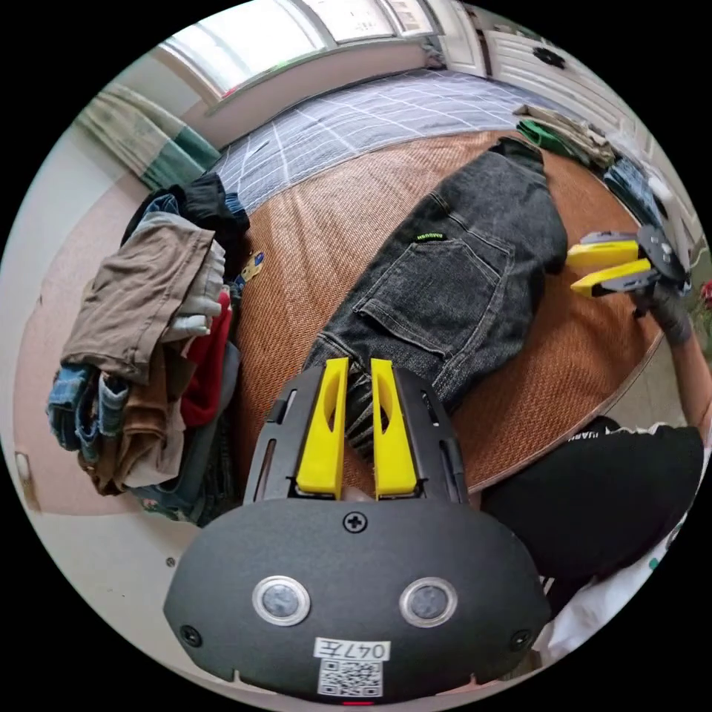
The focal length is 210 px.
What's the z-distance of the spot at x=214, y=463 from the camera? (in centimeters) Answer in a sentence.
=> The camera sees the spot at x=214, y=463 at a depth of 51.7cm.
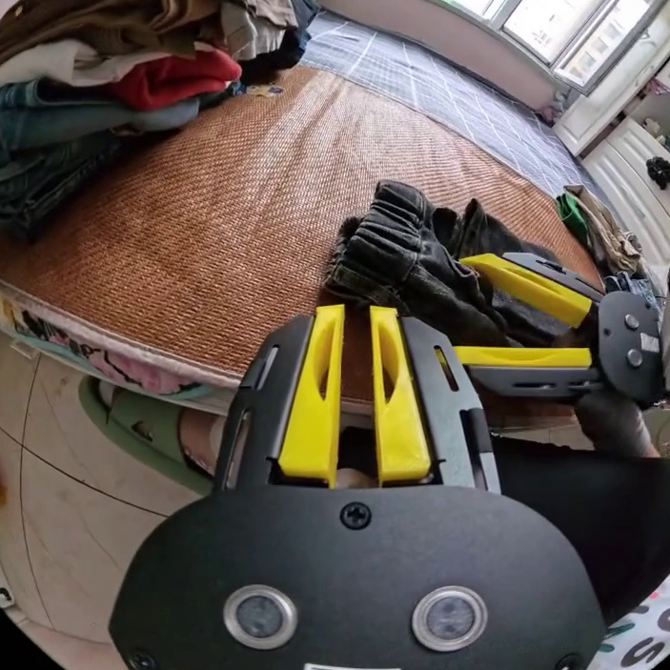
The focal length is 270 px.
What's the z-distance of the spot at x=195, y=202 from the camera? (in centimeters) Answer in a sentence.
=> The camera sees the spot at x=195, y=202 at a depth of 47.6cm.
